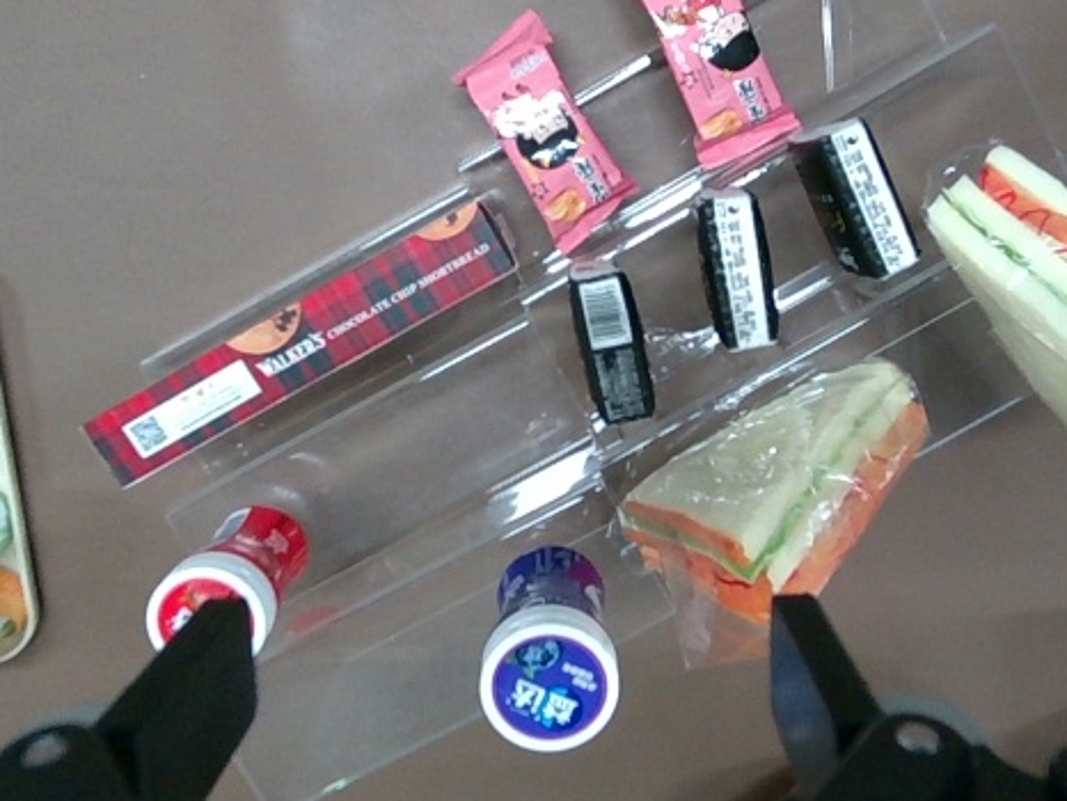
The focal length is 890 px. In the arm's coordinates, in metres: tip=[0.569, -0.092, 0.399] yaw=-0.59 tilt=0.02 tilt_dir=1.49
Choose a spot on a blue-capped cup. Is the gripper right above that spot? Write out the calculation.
Blue-capped cup: pixel (548, 678)
Spot straight below the gripper: (568, 315)
Gap right in the picture ~ -0.004 m
Gap up in the picture ~ -0.114 m
Picture right, in the arm's axes = (cos(yaw), sin(yaw)) = (cos(-0.59), sin(-0.59)) = (0.831, -0.556)
Picture up, in the arm's axes = (-sin(yaw), cos(yaw)) = (0.556, 0.831)
Move = gap right * picture right + gap up * picture up = -0.004 * (0.831, -0.556) + (-0.114) * (0.556, 0.831) = (-0.067, -0.093) m
Target = tip + move = (0.569, -0.092) + (-0.067, -0.093) = (0.502, -0.185) m
Distance to move = sqrt((-0.067)**2 + (-0.093)**2) = 0.115 m
Lined up (within 0.02 m)? 0.115 >= 0.02, so no
